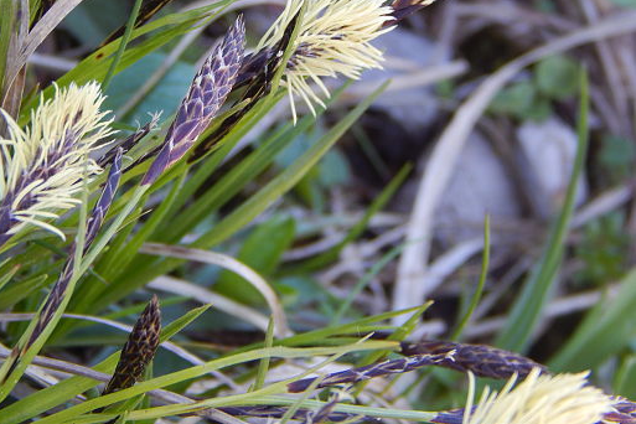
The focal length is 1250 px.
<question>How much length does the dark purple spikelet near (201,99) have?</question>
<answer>0.7 inches</answer>
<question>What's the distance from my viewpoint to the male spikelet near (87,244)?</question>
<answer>4.8 inches</answer>
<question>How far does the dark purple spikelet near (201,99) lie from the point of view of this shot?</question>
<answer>4.7 inches</answer>
